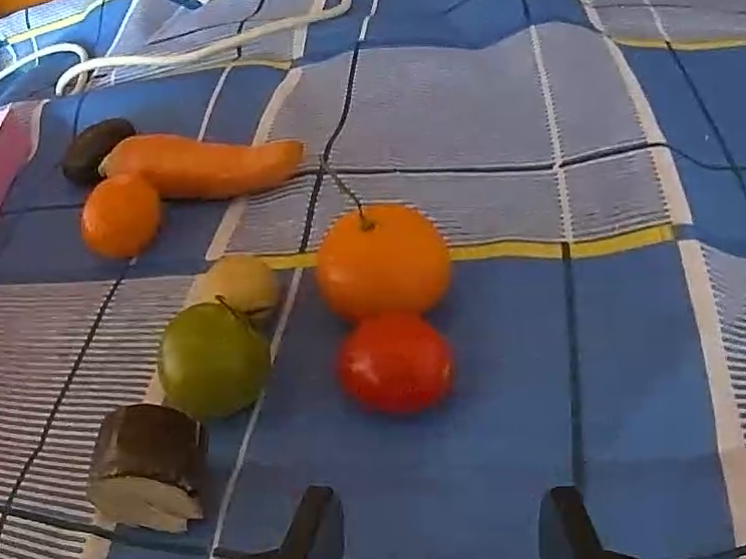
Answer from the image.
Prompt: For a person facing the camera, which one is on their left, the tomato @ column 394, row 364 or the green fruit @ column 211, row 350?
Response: The tomato.

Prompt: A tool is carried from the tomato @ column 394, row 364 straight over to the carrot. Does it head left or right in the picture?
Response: Left.

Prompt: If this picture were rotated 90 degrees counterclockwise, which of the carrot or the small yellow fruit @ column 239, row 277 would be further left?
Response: The carrot.

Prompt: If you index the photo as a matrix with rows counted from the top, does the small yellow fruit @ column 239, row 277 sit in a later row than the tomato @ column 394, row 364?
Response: No.

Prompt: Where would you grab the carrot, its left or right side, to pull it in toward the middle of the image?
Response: Right.

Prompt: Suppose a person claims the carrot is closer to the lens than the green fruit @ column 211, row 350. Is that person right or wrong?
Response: Wrong.

